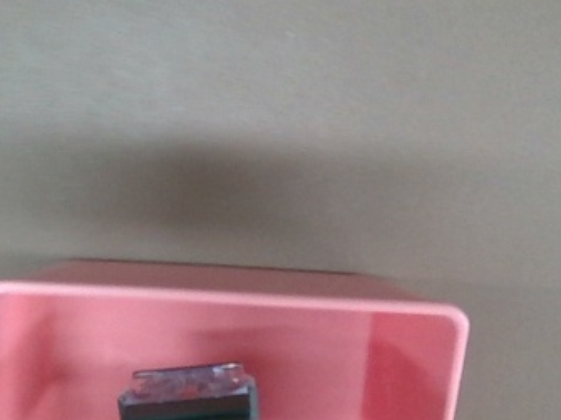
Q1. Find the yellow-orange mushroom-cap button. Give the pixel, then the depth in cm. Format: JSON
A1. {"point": null, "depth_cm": null}

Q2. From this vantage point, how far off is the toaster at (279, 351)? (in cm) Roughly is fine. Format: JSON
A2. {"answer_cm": null}

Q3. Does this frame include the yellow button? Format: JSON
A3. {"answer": false}

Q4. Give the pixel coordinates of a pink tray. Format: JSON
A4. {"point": [419, 400]}

